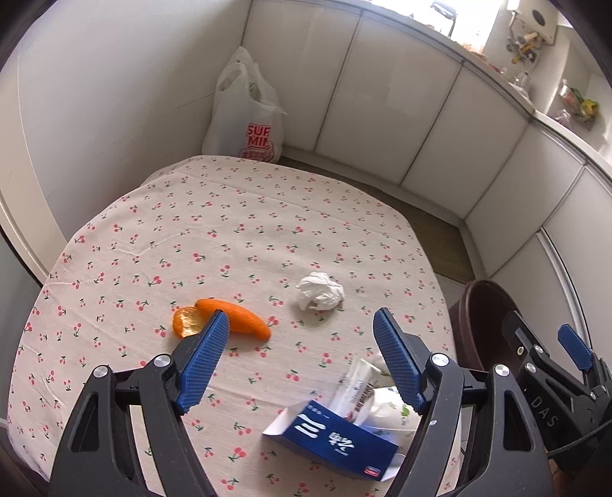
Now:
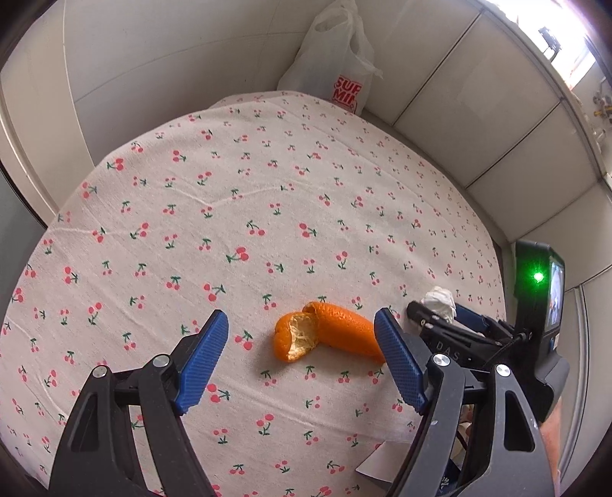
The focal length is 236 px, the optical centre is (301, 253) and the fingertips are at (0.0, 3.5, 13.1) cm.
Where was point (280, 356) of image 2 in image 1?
[178, 337]
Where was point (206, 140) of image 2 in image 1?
[134, 213]
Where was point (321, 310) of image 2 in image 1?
[203, 304]
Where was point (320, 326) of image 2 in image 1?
[204, 315]
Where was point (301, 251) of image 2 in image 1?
[195, 271]
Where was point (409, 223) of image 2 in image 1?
[290, 231]
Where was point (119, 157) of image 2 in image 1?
[81, 235]
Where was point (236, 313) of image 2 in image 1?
[155, 315]
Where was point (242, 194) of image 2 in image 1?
[156, 244]
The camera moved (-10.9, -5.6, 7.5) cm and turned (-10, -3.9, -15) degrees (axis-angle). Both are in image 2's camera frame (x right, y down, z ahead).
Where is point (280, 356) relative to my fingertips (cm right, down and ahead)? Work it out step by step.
Match in image 1: (178, 337)
Lens distortion: noticeable, but triangulation still works here
With the camera's turn undone = (178, 337) rotated by (10, 3.9, 15) degrees = (190, 262)
Disparity in y = 262 - 356 = -94 px
Pixels from centre = 262 - 253 = 9 px
Depth = (focal length * move down - pixels from centre * move ahead) / disparity = (236 * (-5.6) - 9 * 7.5) / (-94) = (-1321.6 - 67.5) / (-94) = -1389.1 / (-94) = 14.8 cm
Right of the camera: about -1.4 cm
Down from the camera: about 7.0 cm
Offset = (right, down, depth) - fingertips = (-1.4, 7.0, 14.8) - (0.0, 3.5, 13.1) = (-1.4, 3.5, 1.7) cm
Between the fingers? no
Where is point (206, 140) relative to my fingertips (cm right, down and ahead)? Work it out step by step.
Match in image 1: (134, 213)
Lens distortion: too large to triangulate
Depth: about 21.8 cm
Right of the camera: about -10.2 cm
Down from the camera: about -12.1 cm
Offset = (right, down, depth) - fingertips = (-10.2, -12.1, 21.8) - (0.0, 3.5, 13.1) = (-10.2, -15.6, 8.7) cm
Between the fingers? no
